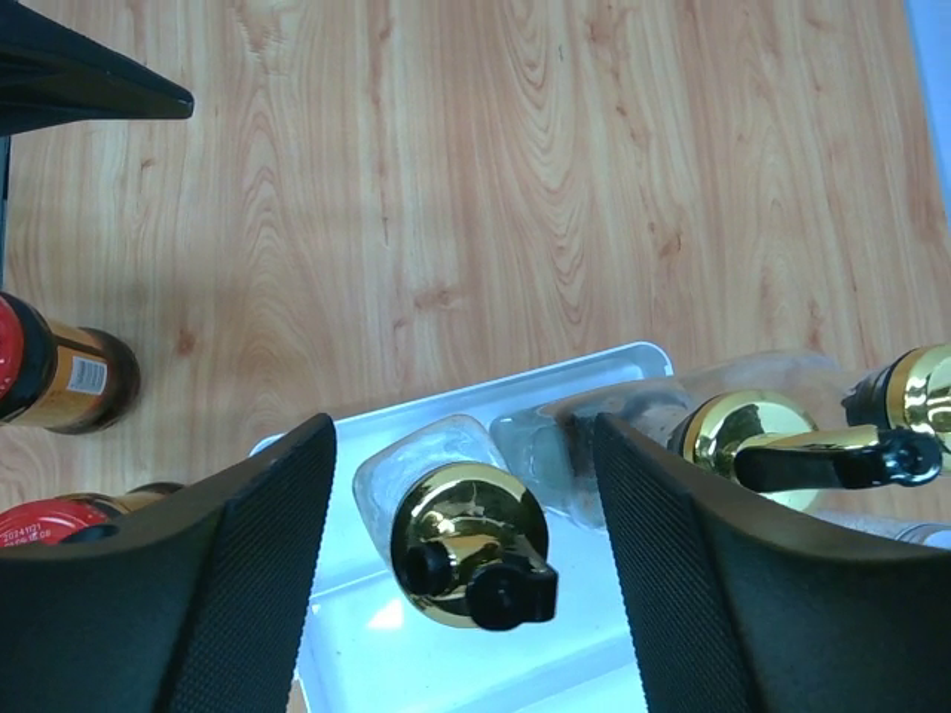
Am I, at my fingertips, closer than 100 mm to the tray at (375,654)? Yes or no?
no
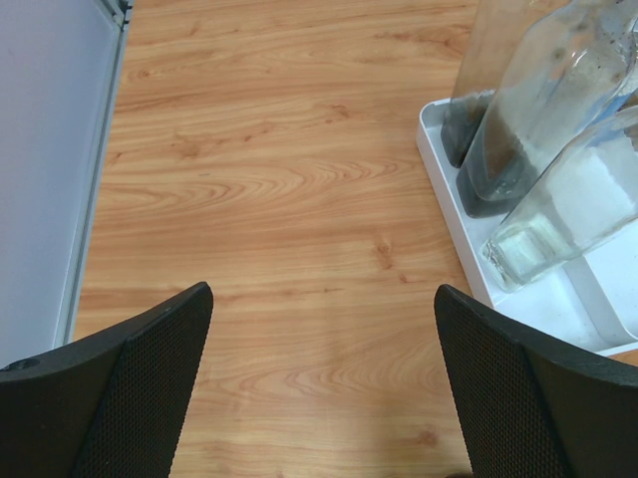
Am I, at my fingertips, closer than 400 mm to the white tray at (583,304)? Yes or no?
yes
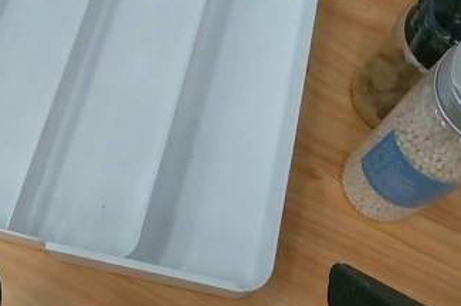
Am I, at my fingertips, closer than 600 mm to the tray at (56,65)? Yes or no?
yes
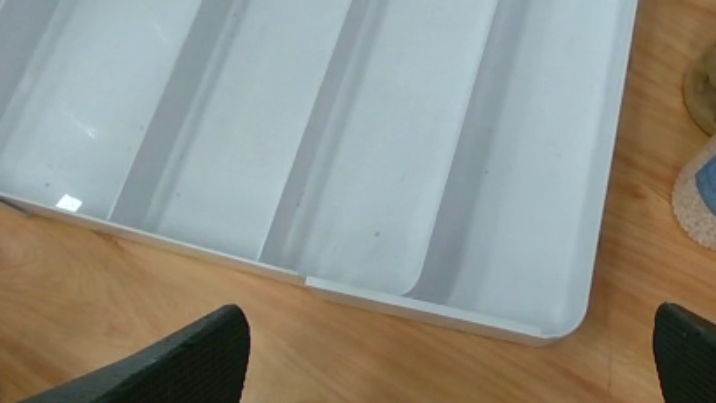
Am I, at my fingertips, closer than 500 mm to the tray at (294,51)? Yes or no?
yes
